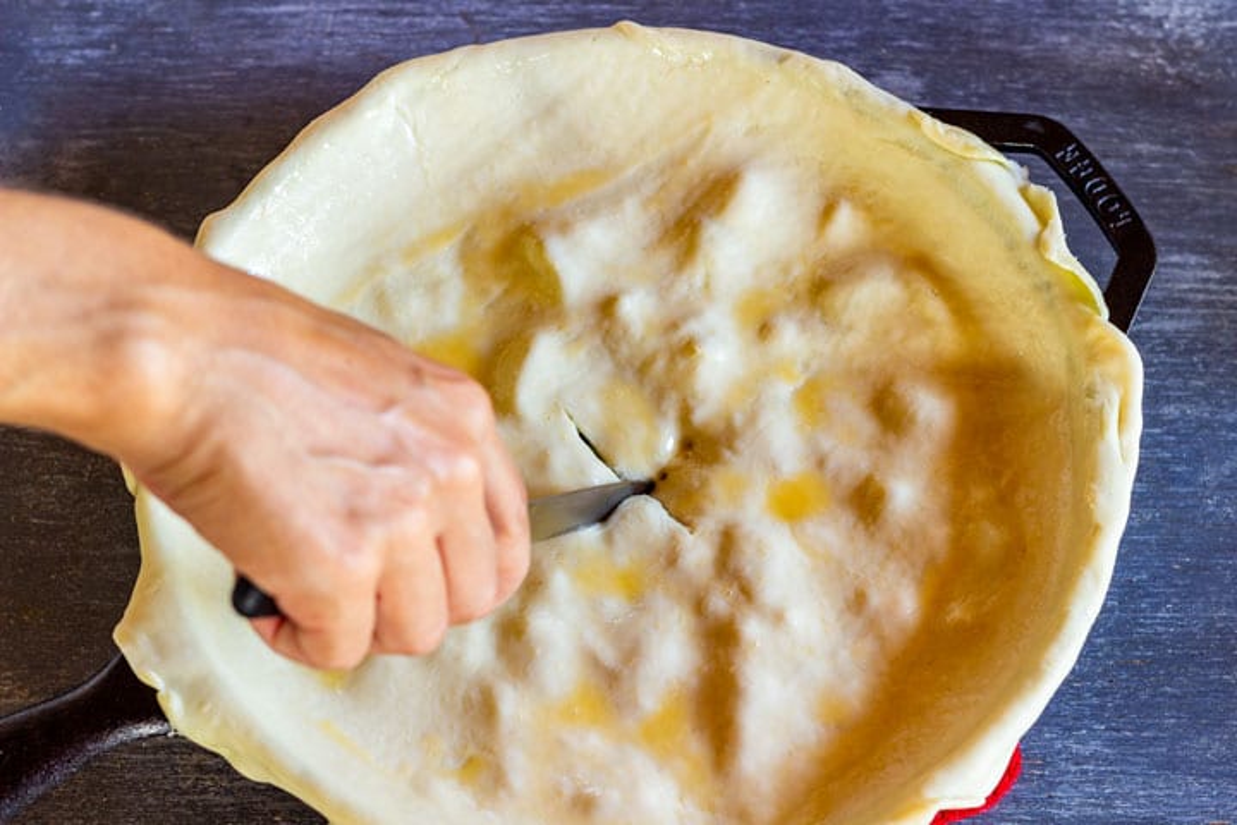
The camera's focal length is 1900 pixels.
the skillet handle at (x=1084, y=191) overall length ... 9 centimetres
